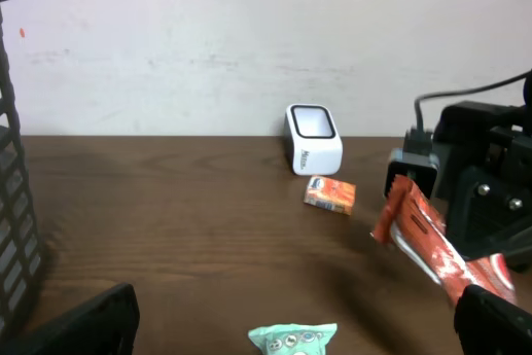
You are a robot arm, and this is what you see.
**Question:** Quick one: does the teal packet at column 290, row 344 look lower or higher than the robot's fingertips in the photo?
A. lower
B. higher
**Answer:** A.

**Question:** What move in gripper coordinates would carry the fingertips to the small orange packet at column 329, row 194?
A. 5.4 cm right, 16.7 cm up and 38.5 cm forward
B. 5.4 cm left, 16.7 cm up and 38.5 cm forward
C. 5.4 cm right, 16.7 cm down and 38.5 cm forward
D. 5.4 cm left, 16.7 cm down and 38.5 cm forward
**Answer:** C.

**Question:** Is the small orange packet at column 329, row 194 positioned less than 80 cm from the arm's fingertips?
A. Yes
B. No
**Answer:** A.

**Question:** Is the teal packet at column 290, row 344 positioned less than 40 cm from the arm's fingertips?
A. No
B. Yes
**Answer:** B.

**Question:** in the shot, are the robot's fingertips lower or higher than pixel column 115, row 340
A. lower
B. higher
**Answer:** B.

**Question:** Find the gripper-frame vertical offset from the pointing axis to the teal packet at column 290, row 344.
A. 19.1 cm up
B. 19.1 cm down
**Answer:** B.

